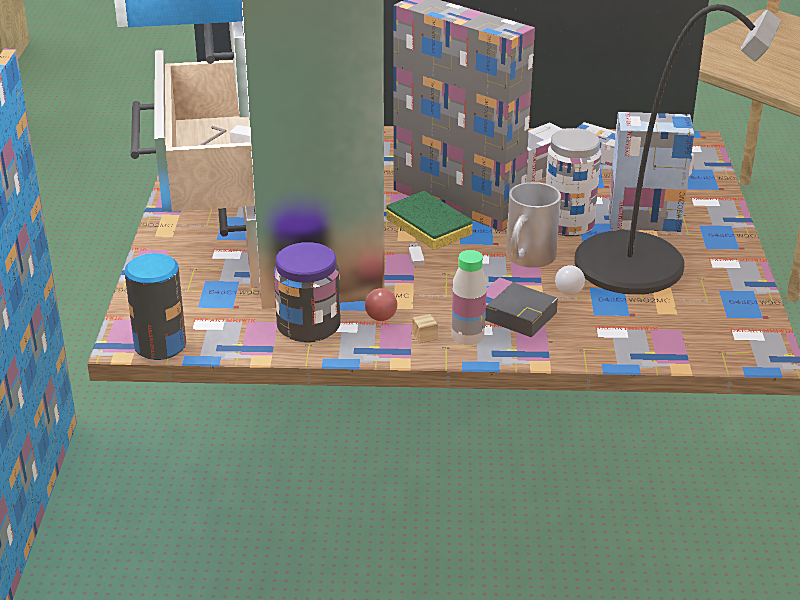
> Camera distance of the sponge at (429, 220) in metres?
around 1.96 meters
> Can you tell me whether the spot at pixel (526, 412) or the jar at (307, 292) is closer to the camera?
the jar at (307, 292)
> Along the viewing direction, how far away is the cube at (425, 328) in metres?
around 1.74 meters
> Give me the range from the camera to the spot at pixel (594, 564). (Unit: metres)
around 2.34 meters
> From where the camera sits, does the spot at pixel (449, 456) lie nearer than the spot at pixel (349, 222)? Yes or no?
no
> Find out if the ball at (570, 280) is farther than 3 meters from the camera
Yes or no?
no
